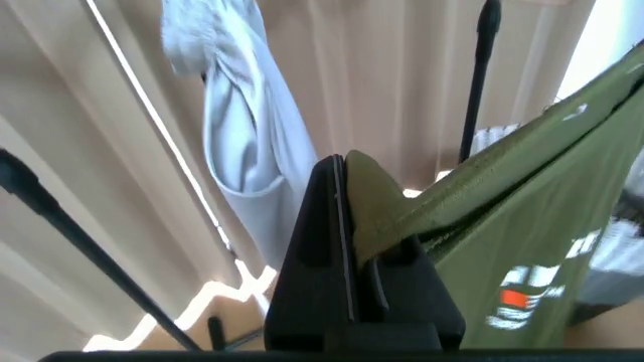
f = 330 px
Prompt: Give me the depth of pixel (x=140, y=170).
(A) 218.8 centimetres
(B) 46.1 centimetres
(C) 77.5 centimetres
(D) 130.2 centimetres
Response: (C) 77.5 centimetres

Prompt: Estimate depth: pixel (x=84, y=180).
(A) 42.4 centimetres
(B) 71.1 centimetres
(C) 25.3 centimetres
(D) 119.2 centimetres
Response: (B) 71.1 centimetres

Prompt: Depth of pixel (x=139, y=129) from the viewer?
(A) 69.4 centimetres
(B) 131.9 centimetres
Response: (A) 69.4 centimetres

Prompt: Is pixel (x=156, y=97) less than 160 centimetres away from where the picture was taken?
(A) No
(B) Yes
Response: (B) Yes

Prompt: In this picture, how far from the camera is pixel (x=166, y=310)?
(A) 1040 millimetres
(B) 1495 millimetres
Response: (A) 1040 millimetres

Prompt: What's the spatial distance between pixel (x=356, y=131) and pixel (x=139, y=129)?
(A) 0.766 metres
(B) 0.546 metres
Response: (B) 0.546 metres

